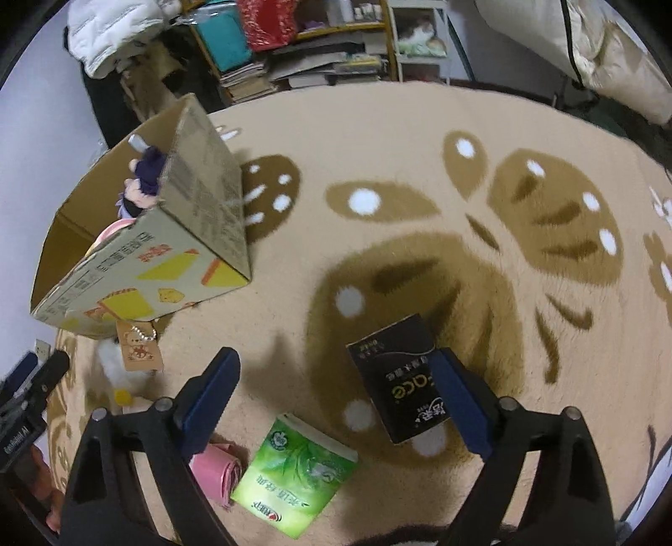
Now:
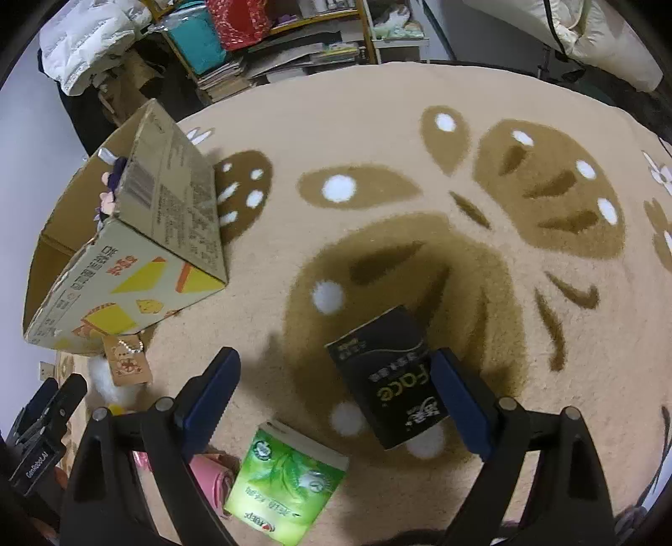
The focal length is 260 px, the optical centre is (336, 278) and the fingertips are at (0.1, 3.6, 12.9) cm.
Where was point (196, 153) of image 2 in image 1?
[227, 152]
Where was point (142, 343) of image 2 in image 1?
[155, 331]
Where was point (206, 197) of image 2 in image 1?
[234, 195]
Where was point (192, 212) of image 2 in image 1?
[223, 209]
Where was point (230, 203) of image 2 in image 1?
[257, 205]
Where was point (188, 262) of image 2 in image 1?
[219, 257]
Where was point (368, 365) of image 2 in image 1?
[385, 365]
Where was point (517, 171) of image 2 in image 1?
[528, 200]
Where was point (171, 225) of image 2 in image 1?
[207, 220]
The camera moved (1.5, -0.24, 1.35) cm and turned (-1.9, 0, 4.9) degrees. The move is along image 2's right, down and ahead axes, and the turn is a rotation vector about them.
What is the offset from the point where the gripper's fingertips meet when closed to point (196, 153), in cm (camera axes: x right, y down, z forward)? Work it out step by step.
Match in image 1: (227, 152)
Lens distortion: too large to triangulate
Depth by eye ~ 20.1 cm
Right of the camera ~ -13.4 cm
Down from the camera ~ -12.0 cm
From the fingertips = (right, down, depth) - fingertips = (-13.4, -12.0, 20.1) - (0.1, 3.6, 12.9) = (-13.5, -15.6, 7.2) cm
Would closing now pinch that exact spot? no
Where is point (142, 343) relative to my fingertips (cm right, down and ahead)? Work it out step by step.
Match in image 1: (155, 331)
Lens distortion: too large to triangulate
Depth by eye ~ 18.8 cm
Right of the camera ~ -18.3 cm
Down from the camera ~ 6.1 cm
From the fingertips = (right, down, depth) - fingertips = (-18.3, 6.1, 18.8) - (0.1, 3.6, 12.9) = (-18.4, 2.5, 5.9) cm
Would closing now pinch that exact spot? no
